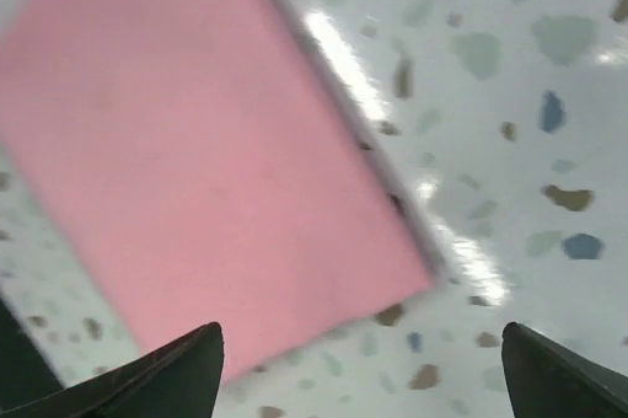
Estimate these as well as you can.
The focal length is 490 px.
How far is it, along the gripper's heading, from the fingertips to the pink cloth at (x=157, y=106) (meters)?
0.164 meters
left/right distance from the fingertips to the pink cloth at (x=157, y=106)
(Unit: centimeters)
left: 11.6 centimeters
